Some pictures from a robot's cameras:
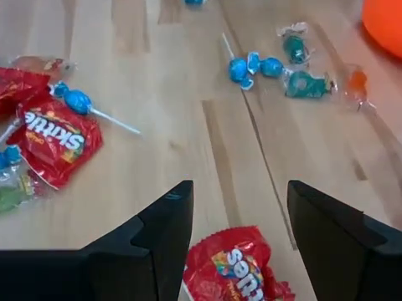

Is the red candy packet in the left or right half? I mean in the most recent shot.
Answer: left
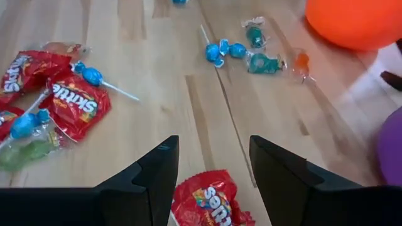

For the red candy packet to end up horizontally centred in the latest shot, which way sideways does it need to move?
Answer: right
